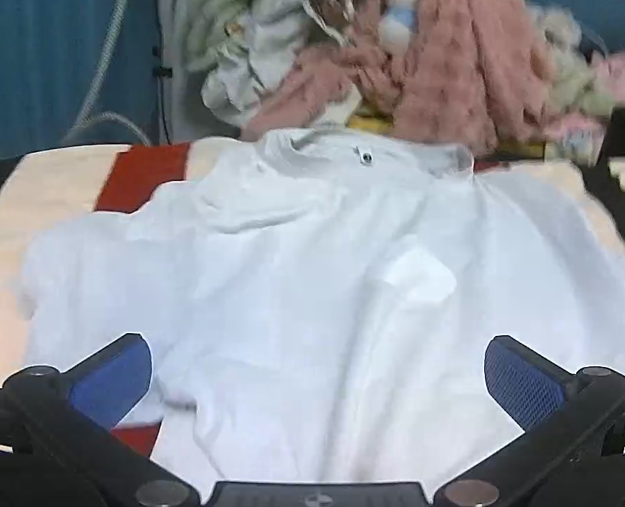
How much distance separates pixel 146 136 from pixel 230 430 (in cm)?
127.8

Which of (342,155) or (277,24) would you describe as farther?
(277,24)

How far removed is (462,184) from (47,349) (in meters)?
0.459

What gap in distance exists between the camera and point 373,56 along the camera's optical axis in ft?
3.649

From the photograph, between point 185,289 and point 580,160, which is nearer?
point 185,289

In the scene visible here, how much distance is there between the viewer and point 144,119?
4.663 ft

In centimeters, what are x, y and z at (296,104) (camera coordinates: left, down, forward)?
(3.6, -32.3, 112.1)

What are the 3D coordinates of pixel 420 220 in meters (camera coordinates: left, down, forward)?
(-0.109, -0.033, 0.530)

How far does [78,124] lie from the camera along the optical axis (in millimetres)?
1367

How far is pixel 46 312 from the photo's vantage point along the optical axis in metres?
0.377

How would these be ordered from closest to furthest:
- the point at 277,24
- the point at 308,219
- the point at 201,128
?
the point at 308,219, the point at 277,24, the point at 201,128

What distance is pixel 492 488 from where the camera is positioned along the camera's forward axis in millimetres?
65

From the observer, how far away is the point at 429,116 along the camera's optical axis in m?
1.042

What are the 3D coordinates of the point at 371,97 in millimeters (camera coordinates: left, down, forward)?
(-132, -347, 1142)

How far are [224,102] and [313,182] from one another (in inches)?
28.35

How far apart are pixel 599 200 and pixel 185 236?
53.2cm

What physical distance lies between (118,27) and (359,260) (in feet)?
3.470

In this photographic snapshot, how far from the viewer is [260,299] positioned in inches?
16.76

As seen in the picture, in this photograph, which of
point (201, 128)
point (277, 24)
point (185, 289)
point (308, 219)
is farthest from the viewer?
point (201, 128)

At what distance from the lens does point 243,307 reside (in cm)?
41.6

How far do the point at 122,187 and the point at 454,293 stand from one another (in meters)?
0.347

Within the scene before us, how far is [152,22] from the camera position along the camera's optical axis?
4.063ft

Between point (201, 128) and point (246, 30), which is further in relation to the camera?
point (201, 128)
